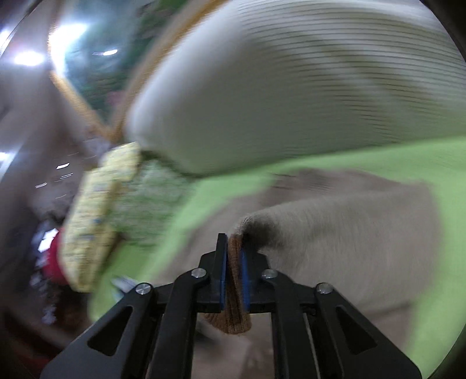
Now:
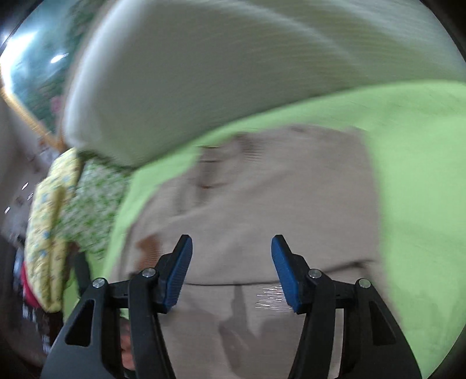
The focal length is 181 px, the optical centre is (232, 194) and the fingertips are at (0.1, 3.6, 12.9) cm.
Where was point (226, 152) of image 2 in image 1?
[297, 182]
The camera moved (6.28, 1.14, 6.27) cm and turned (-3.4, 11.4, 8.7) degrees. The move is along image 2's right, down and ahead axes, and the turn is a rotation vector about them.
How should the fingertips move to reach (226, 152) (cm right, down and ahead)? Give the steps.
In image 1: (297, 182)
Lens distortion: too large to triangulate
Estimated depth: about 27.8 cm
Right of the camera: about -1.0 cm
Down from the camera: about -6.6 cm
From the fingertips = (right, down, depth) - fingertips = (-1.0, -6.6, 27.8) - (0.1, 3.6, 12.9) = (-1.1, -10.2, 14.9) cm
Between the fingers? no
